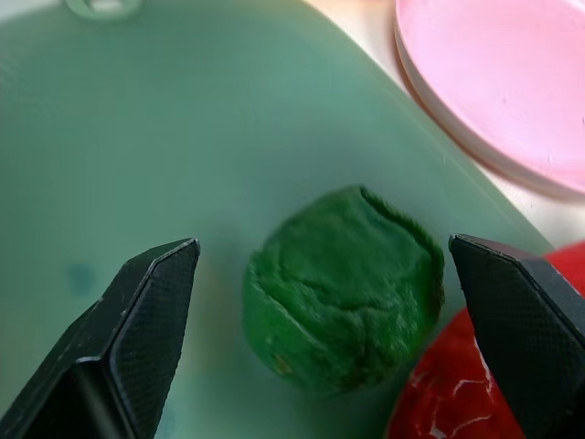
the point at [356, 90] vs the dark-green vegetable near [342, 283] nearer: dark-green vegetable near [342, 283]
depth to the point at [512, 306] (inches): 3
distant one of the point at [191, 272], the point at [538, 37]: point at [538, 37]
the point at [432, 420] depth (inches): 4
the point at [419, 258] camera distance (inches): 4
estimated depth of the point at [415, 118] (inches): 8
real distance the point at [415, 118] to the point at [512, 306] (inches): 5
